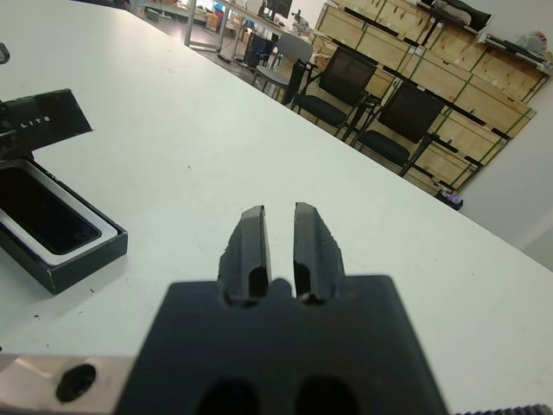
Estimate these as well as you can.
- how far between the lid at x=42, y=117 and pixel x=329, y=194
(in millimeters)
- roughly 315mm
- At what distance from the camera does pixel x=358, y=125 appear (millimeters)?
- roughly 2656mm
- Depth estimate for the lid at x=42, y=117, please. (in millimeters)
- roughly 147mm
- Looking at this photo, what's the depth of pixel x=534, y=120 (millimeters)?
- roughly 2199mm
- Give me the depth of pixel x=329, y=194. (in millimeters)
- roughly 382mm
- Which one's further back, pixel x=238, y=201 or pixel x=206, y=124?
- pixel x=206, y=124
